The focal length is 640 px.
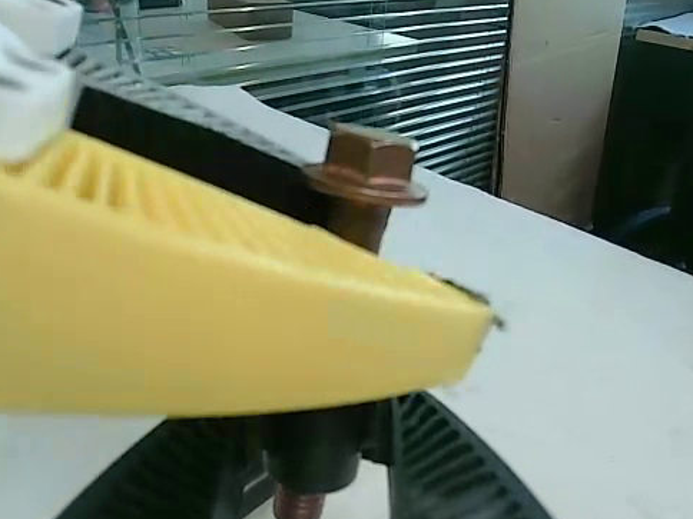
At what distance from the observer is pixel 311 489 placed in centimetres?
12.2

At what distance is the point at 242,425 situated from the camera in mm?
111

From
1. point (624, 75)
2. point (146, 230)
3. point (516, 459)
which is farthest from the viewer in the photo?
point (624, 75)

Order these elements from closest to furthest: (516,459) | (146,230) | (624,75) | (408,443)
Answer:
(146,230)
(408,443)
(516,459)
(624,75)

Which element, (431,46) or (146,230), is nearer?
(146,230)

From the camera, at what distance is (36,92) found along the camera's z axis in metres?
0.062

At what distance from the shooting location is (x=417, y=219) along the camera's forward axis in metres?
0.528

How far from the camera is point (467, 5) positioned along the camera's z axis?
1.364 m

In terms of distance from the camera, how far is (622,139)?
1888 mm

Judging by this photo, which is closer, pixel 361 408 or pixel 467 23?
pixel 361 408

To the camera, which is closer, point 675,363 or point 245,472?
point 245,472

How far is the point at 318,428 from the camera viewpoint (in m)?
0.118

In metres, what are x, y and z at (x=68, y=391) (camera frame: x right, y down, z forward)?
(-0.029, 0.013, 0.066)

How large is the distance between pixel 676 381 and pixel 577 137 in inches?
59.43

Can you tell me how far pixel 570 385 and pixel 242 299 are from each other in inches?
12.53

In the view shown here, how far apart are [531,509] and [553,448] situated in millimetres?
241

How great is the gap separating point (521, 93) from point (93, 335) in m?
1.572

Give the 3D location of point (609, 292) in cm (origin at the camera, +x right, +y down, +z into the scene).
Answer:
(18.3, 2.3, 45.1)

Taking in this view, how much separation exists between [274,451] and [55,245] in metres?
0.073

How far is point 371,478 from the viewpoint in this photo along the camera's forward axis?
285 mm

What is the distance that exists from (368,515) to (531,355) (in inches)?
6.18

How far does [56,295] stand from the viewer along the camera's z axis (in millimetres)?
62

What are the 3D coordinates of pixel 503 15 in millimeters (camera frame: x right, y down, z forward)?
(339, -530, 1422)
